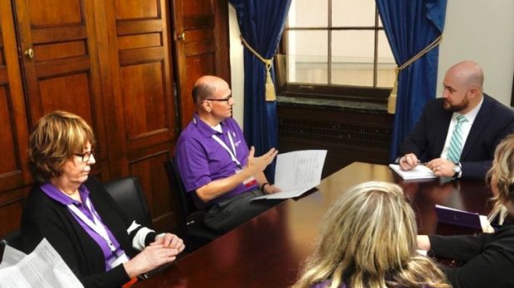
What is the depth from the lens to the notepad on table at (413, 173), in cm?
288.1
